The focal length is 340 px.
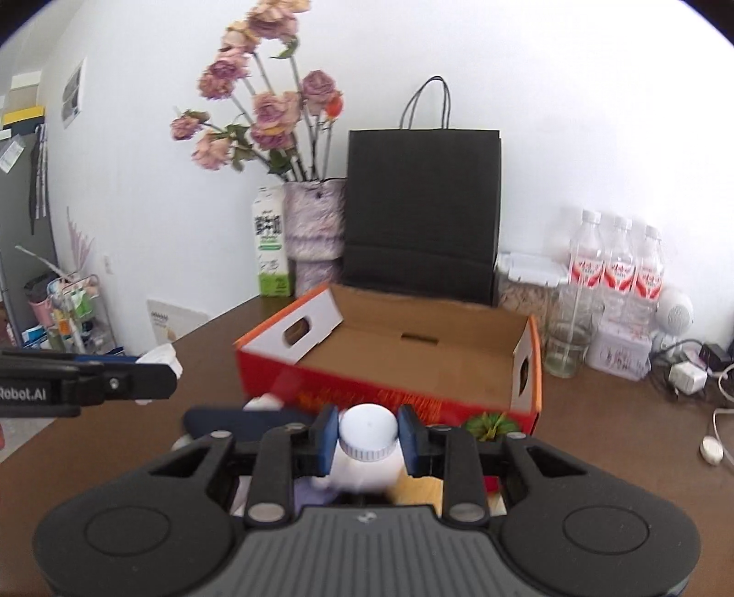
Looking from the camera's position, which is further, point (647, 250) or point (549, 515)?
point (647, 250)

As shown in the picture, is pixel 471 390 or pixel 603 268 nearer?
pixel 471 390

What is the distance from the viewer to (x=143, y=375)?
0.121 meters

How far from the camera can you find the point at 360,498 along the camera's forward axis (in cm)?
24.0

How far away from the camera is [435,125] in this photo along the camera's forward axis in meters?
0.523

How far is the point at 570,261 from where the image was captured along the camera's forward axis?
47.6 centimetres

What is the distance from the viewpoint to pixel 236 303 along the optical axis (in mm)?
929

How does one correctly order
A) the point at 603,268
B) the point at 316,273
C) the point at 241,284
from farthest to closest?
the point at 241,284 → the point at 316,273 → the point at 603,268

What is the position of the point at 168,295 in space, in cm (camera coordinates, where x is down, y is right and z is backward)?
(-13.4, -73.0, -109.0)

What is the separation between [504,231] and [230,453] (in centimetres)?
58.9

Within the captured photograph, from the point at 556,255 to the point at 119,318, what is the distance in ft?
5.906

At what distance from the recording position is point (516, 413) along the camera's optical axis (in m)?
0.262

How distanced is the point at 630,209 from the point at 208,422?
66.7 centimetres

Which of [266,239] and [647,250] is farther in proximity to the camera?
[266,239]

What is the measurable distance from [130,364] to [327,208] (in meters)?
0.510

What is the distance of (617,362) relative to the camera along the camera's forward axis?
41.5cm

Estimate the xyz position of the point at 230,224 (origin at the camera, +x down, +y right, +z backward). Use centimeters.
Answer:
(-28.7, -36.7, -82.5)

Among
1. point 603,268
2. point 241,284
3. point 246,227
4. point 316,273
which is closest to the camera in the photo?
point 603,268

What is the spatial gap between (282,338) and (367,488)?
0.260m

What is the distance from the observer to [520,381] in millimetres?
379

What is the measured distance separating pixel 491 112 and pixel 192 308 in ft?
3.381

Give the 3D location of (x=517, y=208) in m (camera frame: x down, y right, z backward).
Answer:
(-0.216, 0.259, -0.527)

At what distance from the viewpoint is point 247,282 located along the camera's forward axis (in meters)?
0.877
